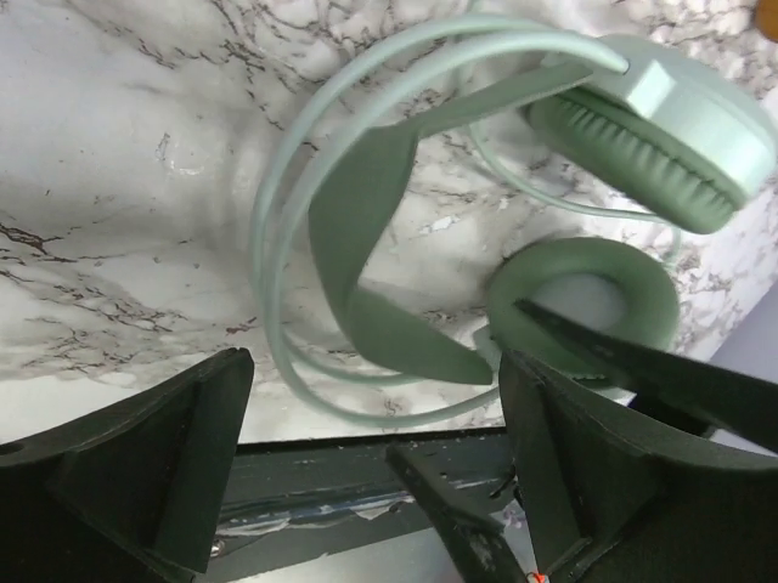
The mint headphones sits on which side of the fingers, left or right? Reply in plain English. Answer: Confirmed: right.
The ear cup at (614, 145) sits on which side of the fingers, left or right? Reply in plain English. Answer: Confirmed: right.
How far must the end effector move forward until its tips are level with the mint headphones? Give it in centimeters. Reply in plain English. Answer: About 8.0cm.
How far to go forward till I'm level with the ear cup at (614, 145)? Give it in centimeters. Reply in plain English. Answer: I'd say 8.1cm.
